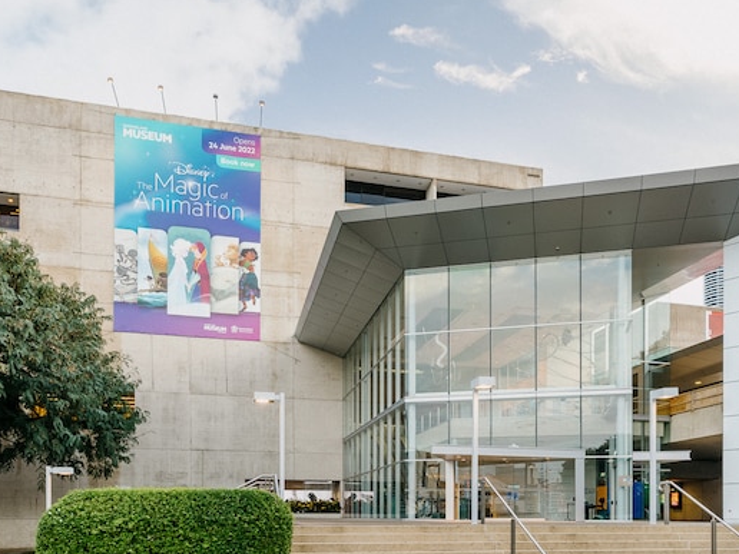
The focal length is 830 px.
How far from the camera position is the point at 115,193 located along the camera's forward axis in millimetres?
33832

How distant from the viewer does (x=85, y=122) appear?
112 ft

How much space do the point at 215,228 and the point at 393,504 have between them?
14.5m

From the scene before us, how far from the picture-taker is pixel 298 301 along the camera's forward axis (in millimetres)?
35111

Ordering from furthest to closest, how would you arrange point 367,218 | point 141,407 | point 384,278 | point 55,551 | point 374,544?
point 141,407 → point 384,278 → point 367,218 → point 374,544 → point 55,551

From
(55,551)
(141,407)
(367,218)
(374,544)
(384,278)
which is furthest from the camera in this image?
(141,407)

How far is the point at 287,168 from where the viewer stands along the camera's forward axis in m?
35.7

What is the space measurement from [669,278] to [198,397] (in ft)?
64.0

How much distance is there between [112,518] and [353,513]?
22380mm

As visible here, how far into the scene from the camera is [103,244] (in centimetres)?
3337

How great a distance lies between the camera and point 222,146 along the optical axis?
34846 millimetres

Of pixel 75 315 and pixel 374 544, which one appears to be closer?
pixel 374 544

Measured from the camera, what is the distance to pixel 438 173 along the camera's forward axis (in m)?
38.4

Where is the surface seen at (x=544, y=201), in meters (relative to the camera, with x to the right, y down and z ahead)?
(4.18, -1.81, 19.57)

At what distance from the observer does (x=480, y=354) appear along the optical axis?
74.0 ft

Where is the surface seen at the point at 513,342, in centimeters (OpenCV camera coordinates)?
(391, 179, 2230)

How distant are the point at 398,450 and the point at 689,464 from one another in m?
16.6

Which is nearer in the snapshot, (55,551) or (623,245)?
(55,551)

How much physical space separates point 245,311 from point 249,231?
11.0ft

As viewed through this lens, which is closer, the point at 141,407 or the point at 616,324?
the point at 616,324

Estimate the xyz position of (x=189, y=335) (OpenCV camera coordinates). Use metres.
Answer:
(-7.31, 2.39, 33.77)

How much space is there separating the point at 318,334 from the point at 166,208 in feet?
26.7

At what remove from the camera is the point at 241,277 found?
1359 inches
